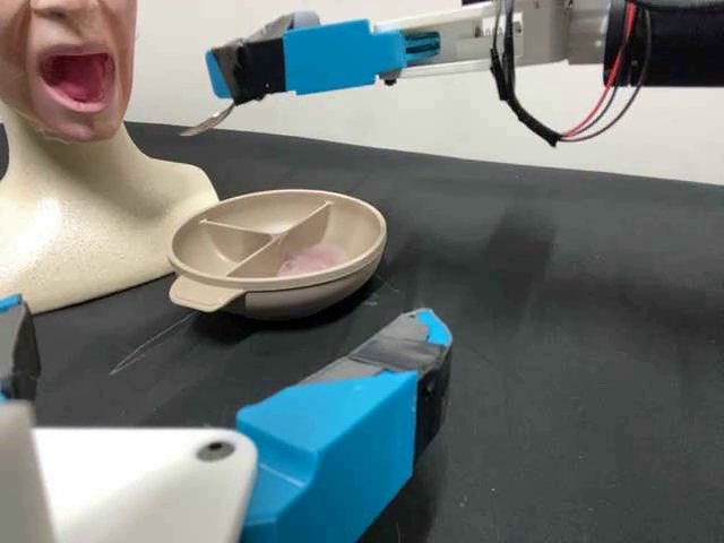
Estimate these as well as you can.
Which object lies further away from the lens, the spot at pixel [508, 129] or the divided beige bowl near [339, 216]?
Checking the spot at pixel [508, 129] against the divided beige bowl near [339, 216], the farther from the camera turns out to be the spot at pixel [508, 129].
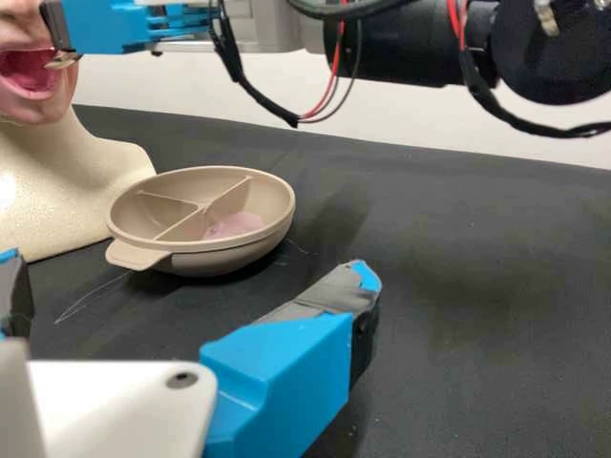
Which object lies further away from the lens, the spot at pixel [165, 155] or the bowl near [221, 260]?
Checking the spot at pixel [165, 155] against the bowl near [221, 260], the farther from the camera turns out to be the spot at pixel [165, 155].
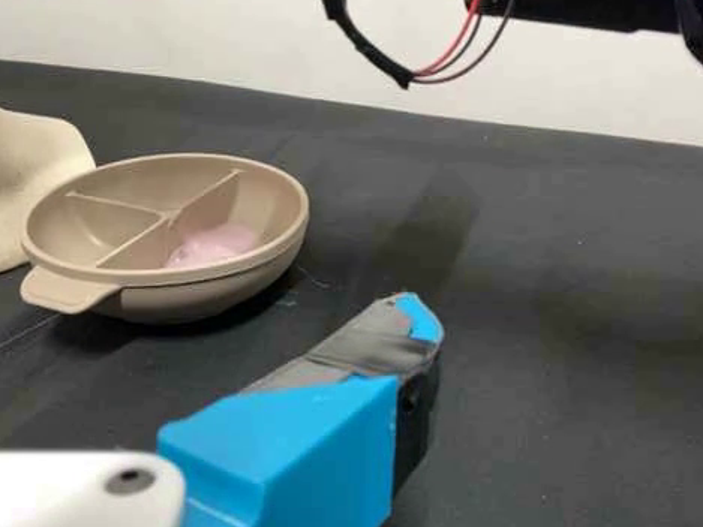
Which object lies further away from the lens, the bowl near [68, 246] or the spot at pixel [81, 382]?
Checking the bowl near [68, 246] against the spot at pixel [81, 382], the farther from the camera turns out to be the bowl near [68, 246].
